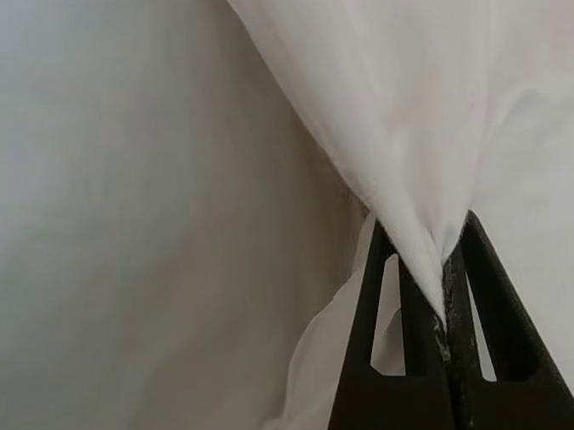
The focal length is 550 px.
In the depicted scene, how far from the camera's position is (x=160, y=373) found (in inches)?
6.82

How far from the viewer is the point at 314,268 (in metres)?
0.217

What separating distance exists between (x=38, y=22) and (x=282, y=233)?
0.095 metres

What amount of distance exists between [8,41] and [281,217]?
94 mm

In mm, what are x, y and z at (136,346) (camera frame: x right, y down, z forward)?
(-42, 38, 168)

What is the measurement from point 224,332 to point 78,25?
0.099m

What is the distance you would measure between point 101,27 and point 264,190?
6.8 cm

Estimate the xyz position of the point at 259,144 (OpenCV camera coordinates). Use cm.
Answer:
(-0.9, -2.4, 19.5)

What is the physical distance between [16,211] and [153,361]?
0.056m

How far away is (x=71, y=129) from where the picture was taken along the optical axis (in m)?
0.159

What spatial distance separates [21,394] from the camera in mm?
155

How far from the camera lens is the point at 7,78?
154 millimetres

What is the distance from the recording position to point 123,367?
0.547 ft

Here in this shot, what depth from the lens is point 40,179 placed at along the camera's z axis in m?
0.155

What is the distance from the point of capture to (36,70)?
15.8cm

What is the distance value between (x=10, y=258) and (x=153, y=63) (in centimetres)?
6.6

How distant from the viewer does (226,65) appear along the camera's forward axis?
0.613ft

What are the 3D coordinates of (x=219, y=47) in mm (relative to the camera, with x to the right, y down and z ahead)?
(-21, -54, 185)
